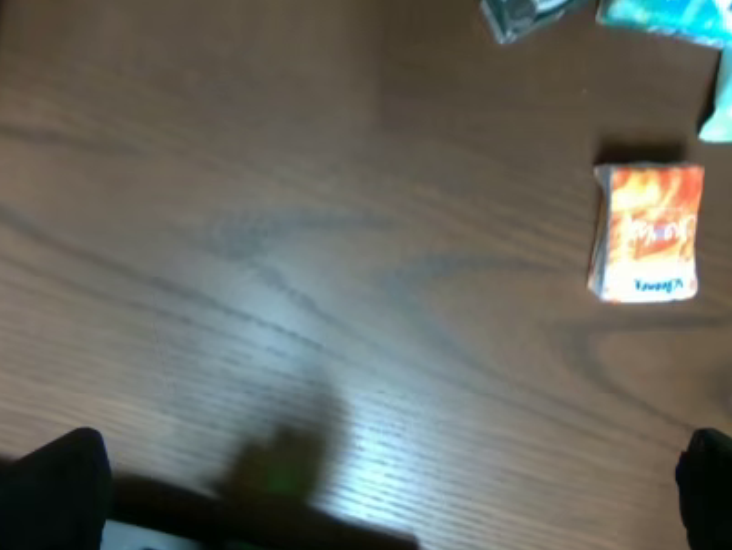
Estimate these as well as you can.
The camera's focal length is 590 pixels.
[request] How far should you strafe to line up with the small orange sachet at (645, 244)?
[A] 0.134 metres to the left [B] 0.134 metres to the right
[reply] B
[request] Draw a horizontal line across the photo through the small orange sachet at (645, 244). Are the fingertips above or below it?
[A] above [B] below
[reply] B
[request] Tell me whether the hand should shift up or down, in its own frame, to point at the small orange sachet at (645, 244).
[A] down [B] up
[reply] A
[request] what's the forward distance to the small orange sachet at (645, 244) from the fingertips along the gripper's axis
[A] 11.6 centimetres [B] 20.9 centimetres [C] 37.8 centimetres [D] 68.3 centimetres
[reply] B
